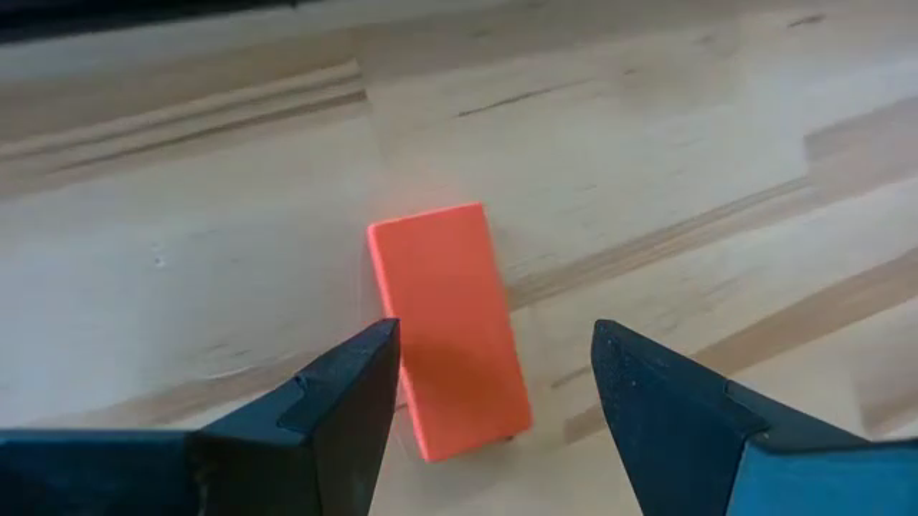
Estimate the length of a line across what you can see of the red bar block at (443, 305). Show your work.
Real span ≈ 6.1 cm
Edges: (423, 213), (476, 449)
Span in the image = √((476 − 423)² + (449 − 213)²) = 242 px
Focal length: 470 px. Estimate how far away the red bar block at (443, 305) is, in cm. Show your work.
Depth = focal length × real span ÷ span in the image = 470 × 6.1 ÷ 242 = 11.8 cm
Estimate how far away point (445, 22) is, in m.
0.135
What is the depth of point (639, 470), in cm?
8.7
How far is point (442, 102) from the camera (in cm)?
13.4
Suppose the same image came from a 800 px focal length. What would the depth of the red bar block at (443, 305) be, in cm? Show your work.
Depth = focal length × real span ÷ span in the image = 800 × 6.1 ÷ 242 = 20.2 cm
